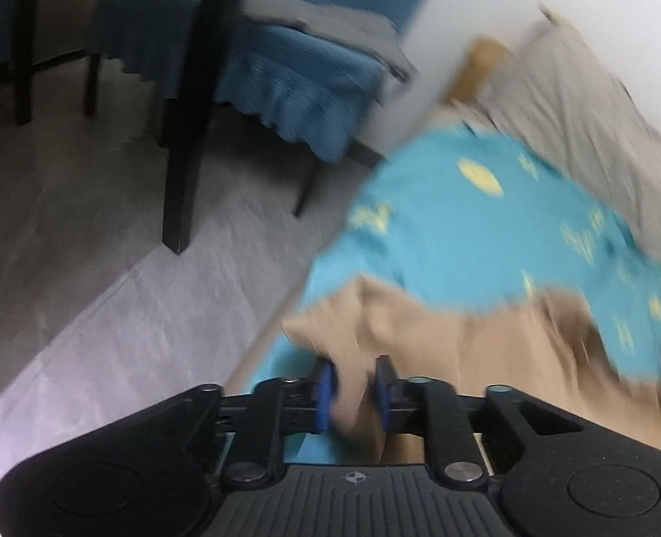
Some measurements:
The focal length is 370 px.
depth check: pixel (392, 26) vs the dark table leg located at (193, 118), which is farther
Pixel (392, 26)
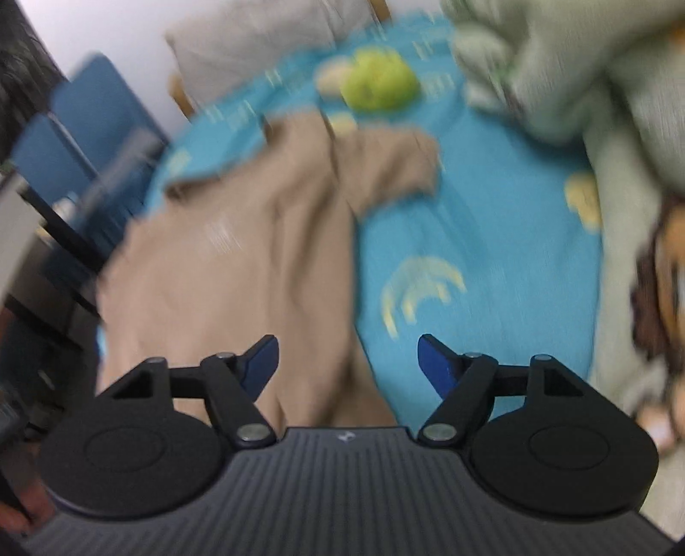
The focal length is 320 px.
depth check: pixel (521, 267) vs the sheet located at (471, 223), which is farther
The sheet located at (471, 223)
